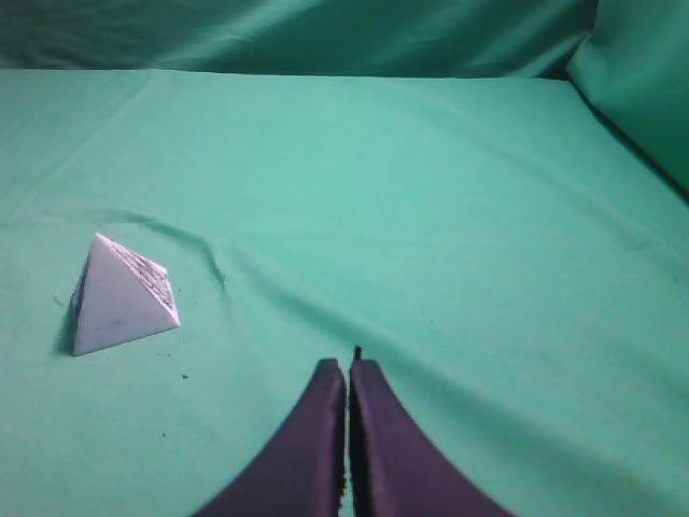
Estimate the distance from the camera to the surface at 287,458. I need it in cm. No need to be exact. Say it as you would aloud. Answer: eight centimetres
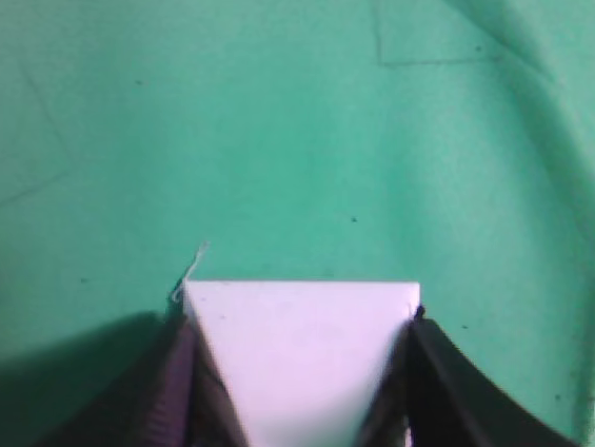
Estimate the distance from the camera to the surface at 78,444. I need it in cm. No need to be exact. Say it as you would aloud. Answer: seven centimetres
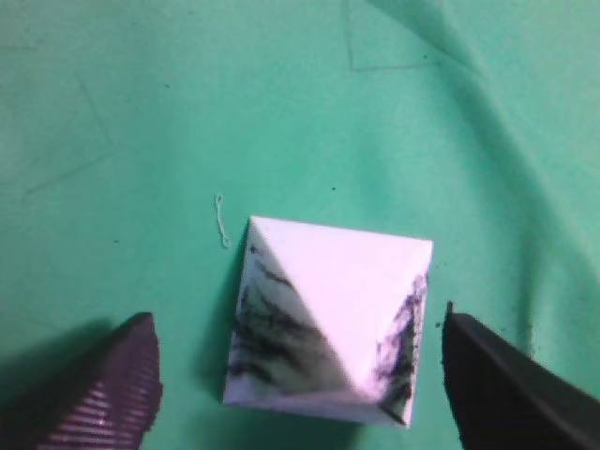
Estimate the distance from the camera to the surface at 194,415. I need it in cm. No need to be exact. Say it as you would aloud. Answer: fifteen centimetres
